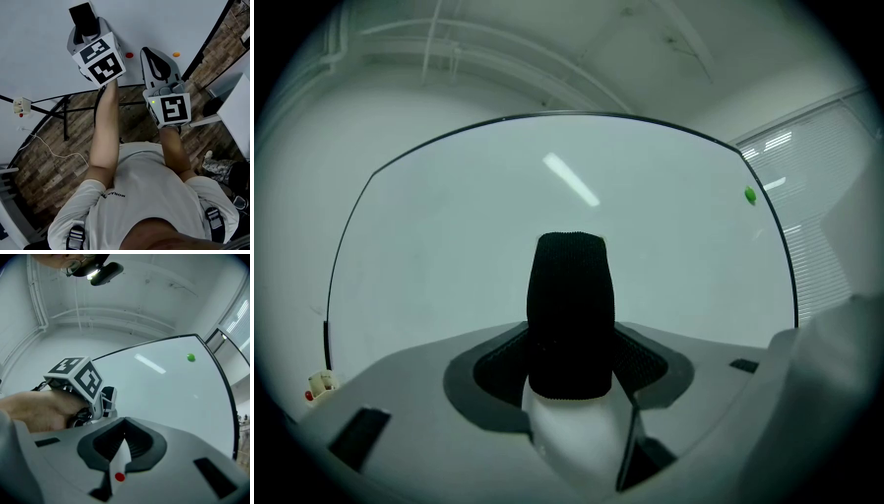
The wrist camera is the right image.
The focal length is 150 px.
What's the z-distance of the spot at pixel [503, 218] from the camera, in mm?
143mm

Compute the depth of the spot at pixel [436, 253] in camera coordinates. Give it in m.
0.133m

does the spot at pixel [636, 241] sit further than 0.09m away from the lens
yep

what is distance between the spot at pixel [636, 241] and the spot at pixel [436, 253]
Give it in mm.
211mm

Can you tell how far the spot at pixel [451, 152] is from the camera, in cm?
19.4cm

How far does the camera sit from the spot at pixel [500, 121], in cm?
21.6cm

